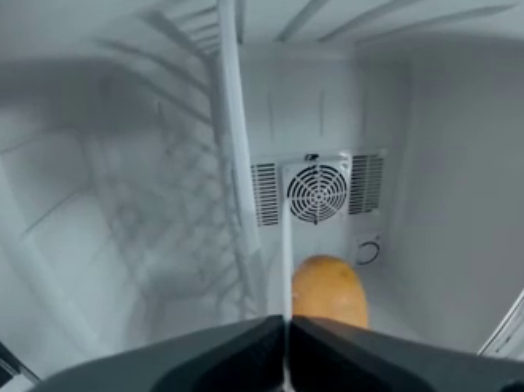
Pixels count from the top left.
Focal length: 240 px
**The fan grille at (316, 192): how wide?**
Roughly 3.0 in

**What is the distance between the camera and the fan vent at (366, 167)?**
Roughly 11.9 in

